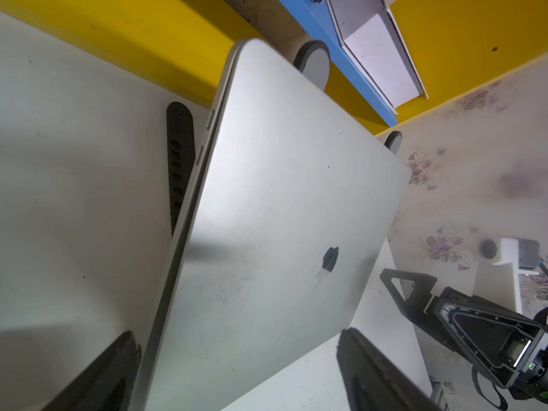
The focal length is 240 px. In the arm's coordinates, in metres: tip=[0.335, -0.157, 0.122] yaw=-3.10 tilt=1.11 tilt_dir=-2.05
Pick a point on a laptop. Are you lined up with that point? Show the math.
Laptop: at (297, 185)
Going straight down, the gripper lands at: (186, 336)
Offset right in the picture: about 0.039 m
Offset up in the picture: about 0.076 m
Picture right, in the arm's axes = (cos(yaw), sin(yaw)) = (cos(-3.10), sin(-3.10)) = (-0.999, -0.042)
Picture up, in the arm's axes = (-sin(yaw), cos(yaw)) = (0.042, -0.999)
Move = offset right * picture right + offset up * picture up = 0.039 * (-0.999, -0.042) + 0.076 * (0.042, -0.999) = (-0.036, -0.078) m
Goal = tip + move = (0.335, -0.157) + (-0.036, -0.078) = (0.299, -0.235) m
Distance to move = sqrt((-0.036)^2 + (-0.078)^2) = 0.086 m
Lined up (within 0.02 m)? 0.086 >= 0.02, so no
